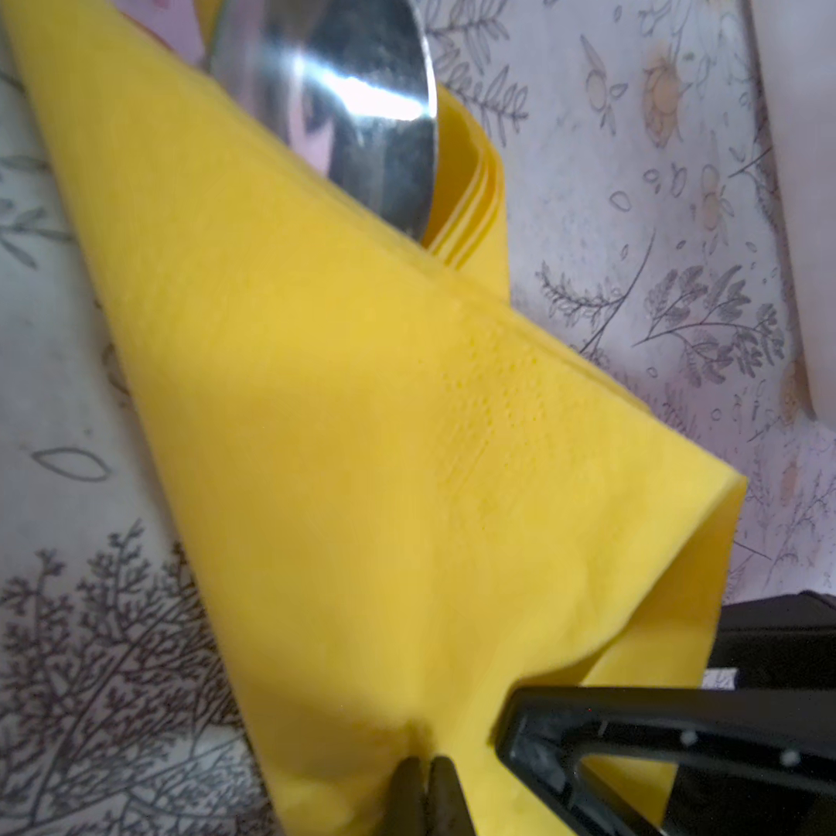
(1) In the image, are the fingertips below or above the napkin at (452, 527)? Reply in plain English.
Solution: In the image, the fingertips are below the napkin at (452, 527).
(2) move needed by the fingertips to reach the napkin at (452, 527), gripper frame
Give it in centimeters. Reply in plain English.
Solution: In the tool frame, the napkin at (452, 527) is offset from the fingertips by 0.5 centimetres to the right, 4.2 centimetres up and 1.6 centimetres forward.
